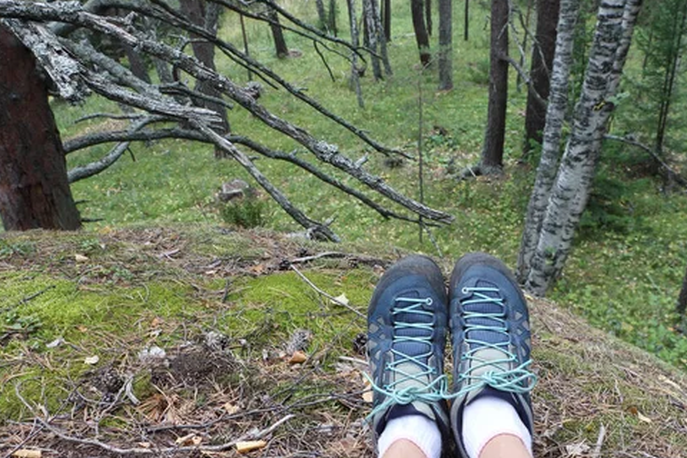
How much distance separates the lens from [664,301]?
643 cm

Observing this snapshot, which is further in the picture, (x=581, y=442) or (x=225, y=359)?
(x=225, y=359)

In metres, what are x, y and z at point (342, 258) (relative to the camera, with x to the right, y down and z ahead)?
(0.00, 0.18, 2.86)

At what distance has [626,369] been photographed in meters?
2.11

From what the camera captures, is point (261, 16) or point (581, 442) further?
point (261, 16)

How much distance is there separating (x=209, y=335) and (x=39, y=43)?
1261 mm

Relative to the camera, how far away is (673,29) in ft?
27.8

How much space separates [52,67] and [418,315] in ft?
5.01

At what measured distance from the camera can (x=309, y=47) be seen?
874 inches

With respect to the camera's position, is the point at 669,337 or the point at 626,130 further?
the point at 626,130

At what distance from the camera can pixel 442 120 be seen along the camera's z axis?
13.3 metres

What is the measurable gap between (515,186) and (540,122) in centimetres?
149

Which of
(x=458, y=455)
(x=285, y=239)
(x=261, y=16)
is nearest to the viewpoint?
(x=458, y=455)

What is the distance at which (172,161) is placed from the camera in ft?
41.5

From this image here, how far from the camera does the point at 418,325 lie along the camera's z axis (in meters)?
1.85

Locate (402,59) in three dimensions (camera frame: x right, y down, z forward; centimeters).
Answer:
(244, -698, 1894)

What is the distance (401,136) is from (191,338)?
1148 centimetres

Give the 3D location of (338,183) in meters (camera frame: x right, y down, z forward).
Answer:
(-0.02, -0.23, 2.32)

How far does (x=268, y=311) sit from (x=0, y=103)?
2094 millimetres

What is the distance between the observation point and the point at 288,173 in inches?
437

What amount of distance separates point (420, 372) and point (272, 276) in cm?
110

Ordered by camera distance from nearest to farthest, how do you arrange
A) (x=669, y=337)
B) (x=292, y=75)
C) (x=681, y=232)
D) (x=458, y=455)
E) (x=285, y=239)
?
(x=458, y=455), (x=285, y=239), (x=669, y=337), (x=681, y=232), (x=292, y=75)

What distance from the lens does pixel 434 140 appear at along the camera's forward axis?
12.2 metres
